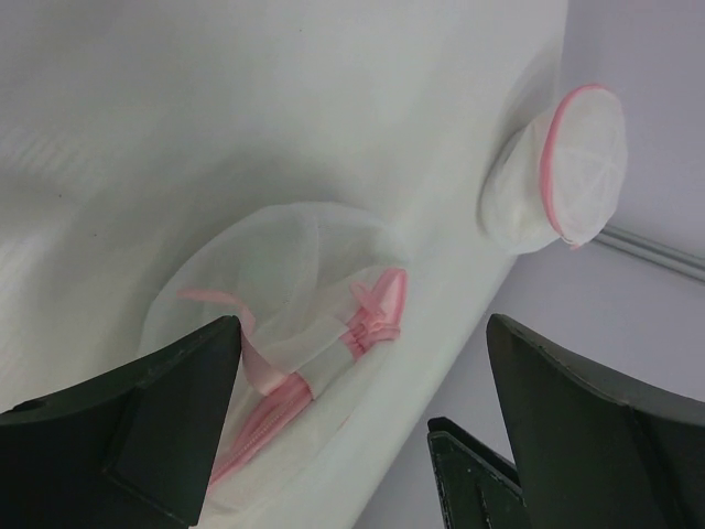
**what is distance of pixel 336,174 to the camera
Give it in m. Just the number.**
0.265

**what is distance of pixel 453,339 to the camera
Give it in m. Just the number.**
0.678

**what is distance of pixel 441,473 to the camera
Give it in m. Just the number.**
0.250

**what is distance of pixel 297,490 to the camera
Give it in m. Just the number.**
0.443

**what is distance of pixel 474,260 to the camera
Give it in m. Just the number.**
0.577

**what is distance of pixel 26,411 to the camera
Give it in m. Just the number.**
0.065

